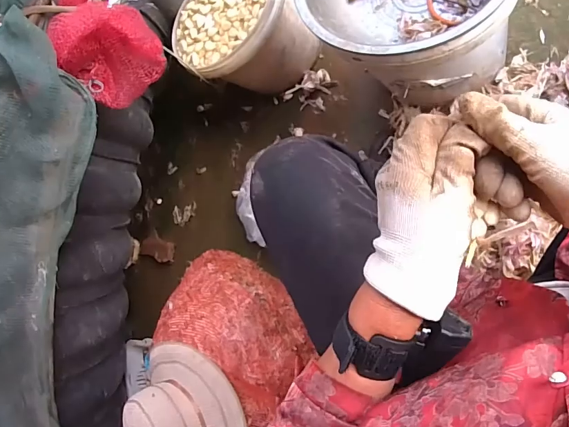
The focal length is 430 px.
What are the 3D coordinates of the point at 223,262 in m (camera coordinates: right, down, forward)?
(-0.135, 0.101, 0.916)

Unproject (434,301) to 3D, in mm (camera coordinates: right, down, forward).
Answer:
(95, 56, 256)

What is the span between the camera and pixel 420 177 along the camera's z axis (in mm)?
248

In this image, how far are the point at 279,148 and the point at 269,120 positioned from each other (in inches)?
23.51

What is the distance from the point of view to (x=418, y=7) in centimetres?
58.5

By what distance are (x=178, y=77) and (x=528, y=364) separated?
1.185 m

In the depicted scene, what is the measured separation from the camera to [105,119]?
752mm

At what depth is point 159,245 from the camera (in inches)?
45.23

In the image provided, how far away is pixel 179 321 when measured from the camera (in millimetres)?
839

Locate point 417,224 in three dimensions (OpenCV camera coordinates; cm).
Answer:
(7.9, 0.6, 24.2)

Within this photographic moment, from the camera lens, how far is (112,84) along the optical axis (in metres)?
0.614

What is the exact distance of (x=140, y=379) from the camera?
3.785 feet

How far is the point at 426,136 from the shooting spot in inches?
10.02

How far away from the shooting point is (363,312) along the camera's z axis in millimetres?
273
